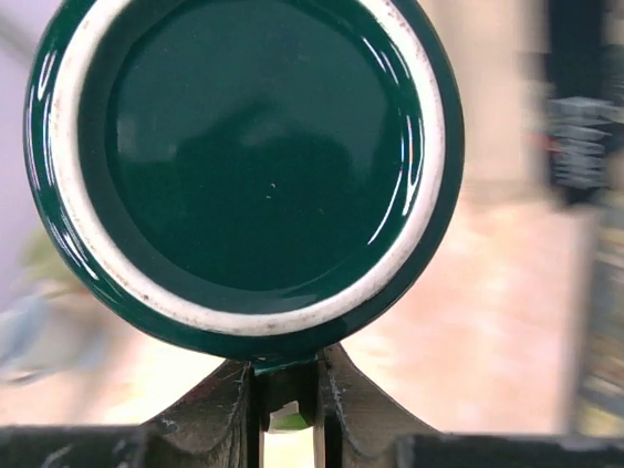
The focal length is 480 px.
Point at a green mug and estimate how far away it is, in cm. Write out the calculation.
Pixel: (242, 133)
Edges: (31, 183), (459, 183)
Apparent span = 459 - 31 = 428 px
True span ≈ 8.1 cm
Distance from the camera = focal length * true span / apparent span = 480 * 8.1 / 428 = 9.1 cm
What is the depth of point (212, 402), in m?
0.086
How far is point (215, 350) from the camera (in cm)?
9.2
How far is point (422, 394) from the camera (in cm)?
37.5
